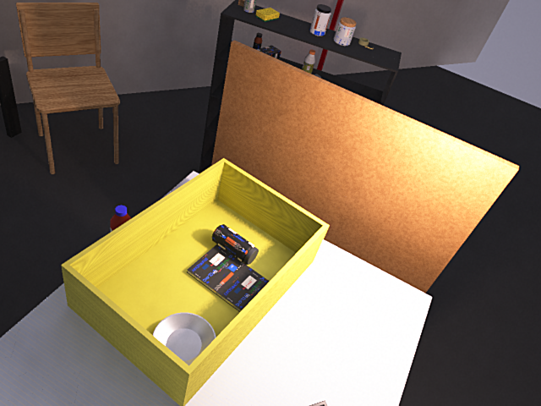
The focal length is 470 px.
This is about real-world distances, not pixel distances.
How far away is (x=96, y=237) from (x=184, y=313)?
1.474 m

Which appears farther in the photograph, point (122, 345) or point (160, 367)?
point (122, 345)

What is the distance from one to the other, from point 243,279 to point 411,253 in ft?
2.049

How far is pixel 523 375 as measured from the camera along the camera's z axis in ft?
8.021

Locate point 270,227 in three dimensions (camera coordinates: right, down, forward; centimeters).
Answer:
(0.1, 7.7, 148.8)

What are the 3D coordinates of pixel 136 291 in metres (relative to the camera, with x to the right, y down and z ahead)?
(-0.364, 0.240, 1.257)

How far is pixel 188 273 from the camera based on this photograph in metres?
1.334

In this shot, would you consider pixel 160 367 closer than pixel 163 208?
Yes

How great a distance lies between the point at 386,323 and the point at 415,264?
1.123ft

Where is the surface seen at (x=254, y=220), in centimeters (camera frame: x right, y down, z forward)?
(-5.4, 5.7, 152.0)

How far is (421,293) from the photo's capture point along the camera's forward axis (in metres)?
1.472

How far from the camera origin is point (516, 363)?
249.2 centimetres

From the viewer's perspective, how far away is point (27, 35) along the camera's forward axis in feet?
8.281

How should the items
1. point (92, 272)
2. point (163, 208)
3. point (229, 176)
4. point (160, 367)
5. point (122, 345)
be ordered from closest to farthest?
1. point (160, 367)
2. point (122, 345)
3. point (92, 272)
4. point (163, 208)
5. point (229, 176)

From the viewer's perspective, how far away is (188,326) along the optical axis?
120.7 cm

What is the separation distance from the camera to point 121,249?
4.046 ft

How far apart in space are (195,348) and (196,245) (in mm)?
343

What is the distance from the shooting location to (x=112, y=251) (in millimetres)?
1199

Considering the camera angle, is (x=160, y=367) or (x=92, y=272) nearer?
(x=160, y=367)

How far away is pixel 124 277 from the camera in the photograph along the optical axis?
1279mm

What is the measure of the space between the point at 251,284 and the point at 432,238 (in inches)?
24.79

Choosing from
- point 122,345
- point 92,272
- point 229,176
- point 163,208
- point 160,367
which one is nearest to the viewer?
point 160,367

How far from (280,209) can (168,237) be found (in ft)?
1.153
